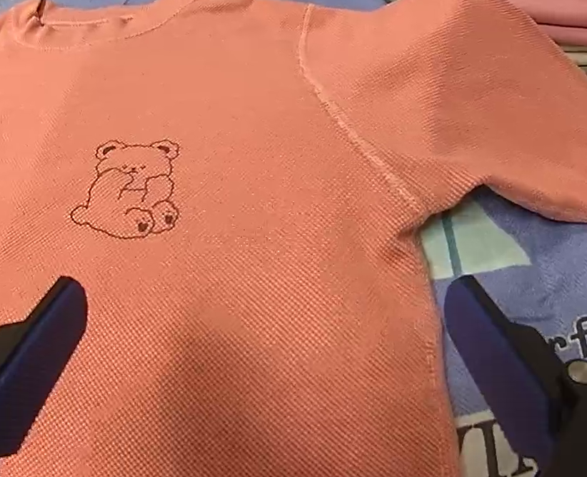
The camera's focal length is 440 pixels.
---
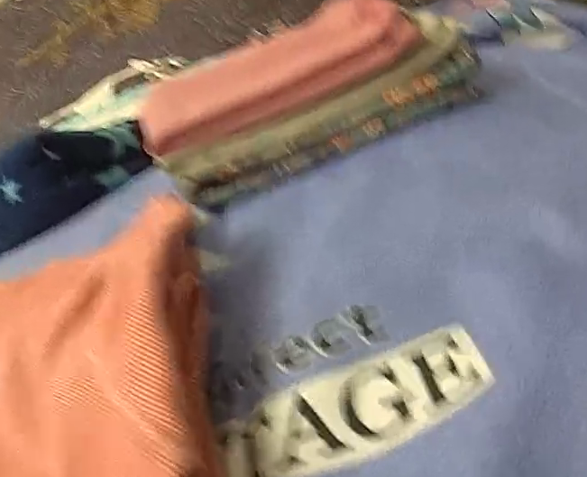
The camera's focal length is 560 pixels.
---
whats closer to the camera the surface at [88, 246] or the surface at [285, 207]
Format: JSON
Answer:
{"result": "surface at [285, 207]"}
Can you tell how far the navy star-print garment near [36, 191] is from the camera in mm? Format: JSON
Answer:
{"result_mm": 456}
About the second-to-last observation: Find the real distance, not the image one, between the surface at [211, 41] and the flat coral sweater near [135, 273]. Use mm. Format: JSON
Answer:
{"result_mm": 155}
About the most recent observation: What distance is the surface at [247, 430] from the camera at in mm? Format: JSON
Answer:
{"result_mm": 189}
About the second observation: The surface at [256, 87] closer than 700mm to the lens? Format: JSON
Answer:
{"result": true}
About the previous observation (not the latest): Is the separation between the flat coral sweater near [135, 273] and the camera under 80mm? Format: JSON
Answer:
{"result": false}
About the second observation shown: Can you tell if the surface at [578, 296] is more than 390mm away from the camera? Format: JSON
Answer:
{"result": false}
